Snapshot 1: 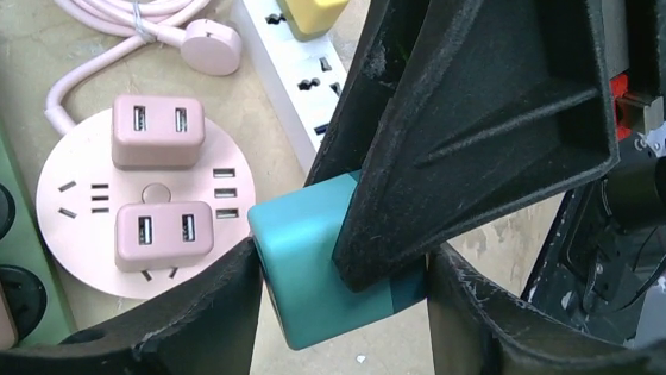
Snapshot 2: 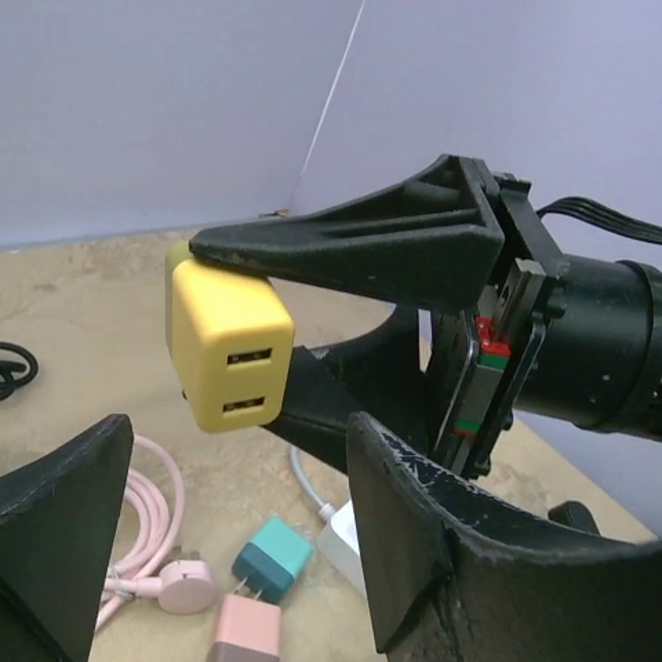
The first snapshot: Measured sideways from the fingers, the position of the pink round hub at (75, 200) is 14 centimeters left.
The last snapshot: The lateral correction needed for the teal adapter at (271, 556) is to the right.
